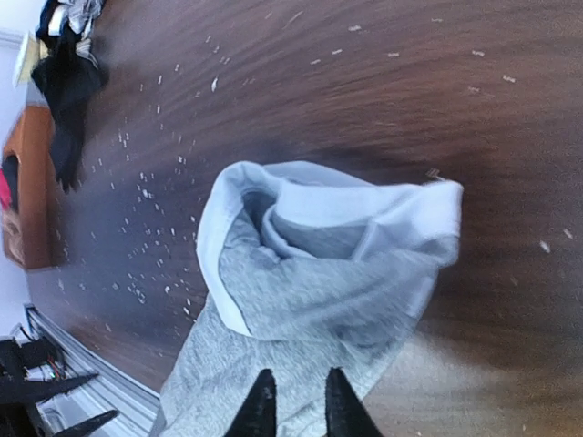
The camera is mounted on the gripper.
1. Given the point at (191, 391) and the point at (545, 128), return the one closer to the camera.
The point at (545, 128), it seems.
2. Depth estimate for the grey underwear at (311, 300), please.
I'd estimate 0.113m.
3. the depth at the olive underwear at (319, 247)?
No olive underwear in view, so I can't say.
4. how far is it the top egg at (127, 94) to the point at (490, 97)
I don't see the top egg anywhere in the frame.
